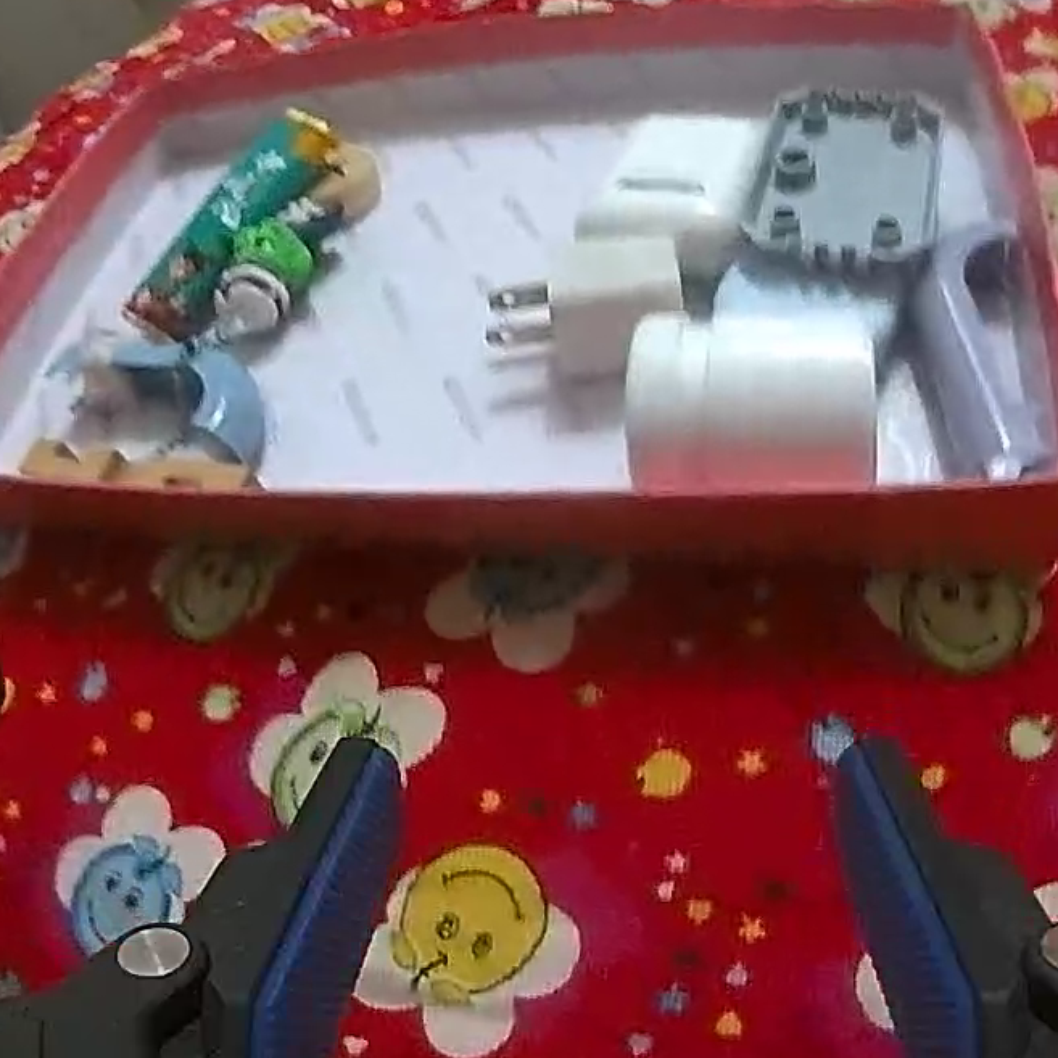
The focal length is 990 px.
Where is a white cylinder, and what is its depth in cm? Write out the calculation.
Pixel: (751, 400)
Edge pixels: (625, 404), (876, 404)
Size in the image = 876 - 625 = 251 px
Real size ≈ 4.3 cm
Depth = focal length × real size / size in the image = 990 × 4.3 / 251 = 17.0 cm
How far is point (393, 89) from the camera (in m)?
0.298
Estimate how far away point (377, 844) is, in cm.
10.6
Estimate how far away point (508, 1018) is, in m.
0.149
